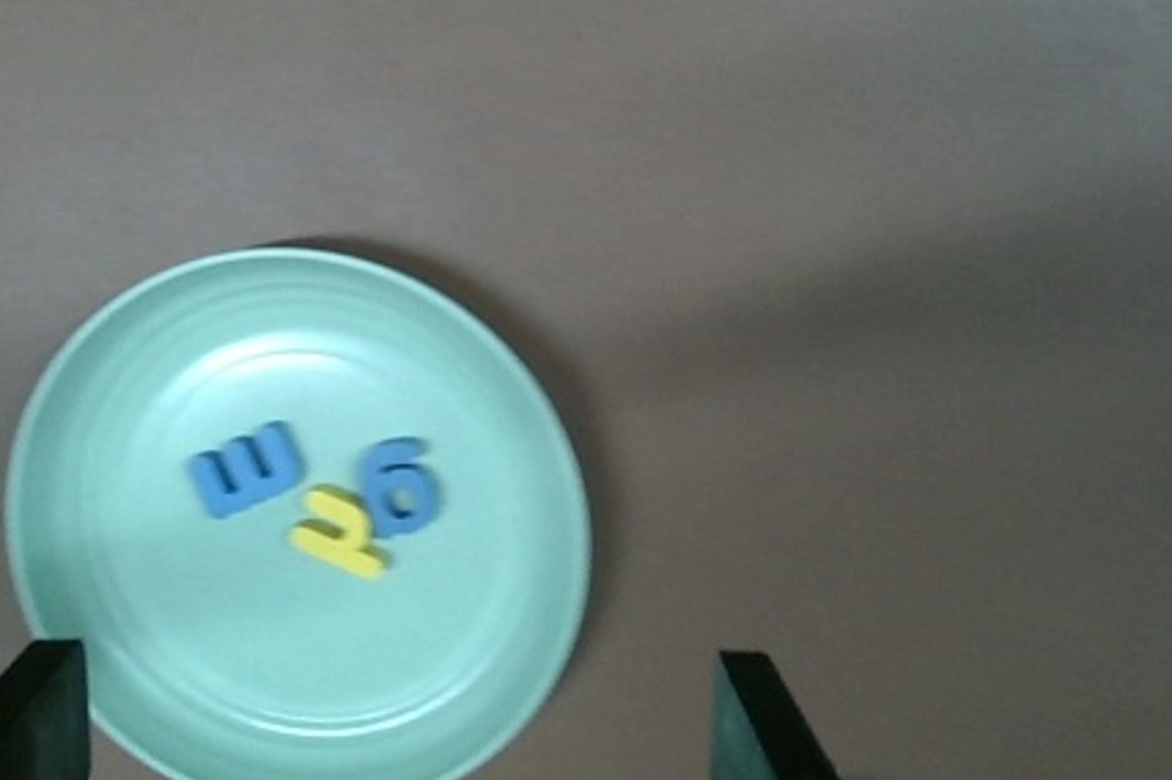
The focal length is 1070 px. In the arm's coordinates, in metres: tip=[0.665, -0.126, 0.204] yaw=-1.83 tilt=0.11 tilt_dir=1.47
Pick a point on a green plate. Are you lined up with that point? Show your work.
Green plate: at (300, 509)
Where the gripper would land: (502, 424)
Offset right in the picture: about -0.073 m
Offset up in the picture: about -0.033 m
Picture right, in the arm's axes = (cos(yaw), sin(yaw)) = (cos(-1.83), sin(-1.83)) = (-0.256, -0.967)
Picture up, in the arm's axes = (-sin(yaw), cos(yaw)) = (0.967, -0.256)
Move = offset right * picture right + offset up * picture up = -0.073 * (-0.256, -0.967) + (-0.033) * (0.967, -0.256) = (-0.013, 0.079) m
New position = tip + move = (0.665, -0.126) + (-0.013, 0.079) = (0.652, -0.047) m
Length of the move = sqrt((-0.013)^2 + 0.079^2) = 0.080 m
Lined up (within 0.02 m)? 0.080 >= 0.02, so no
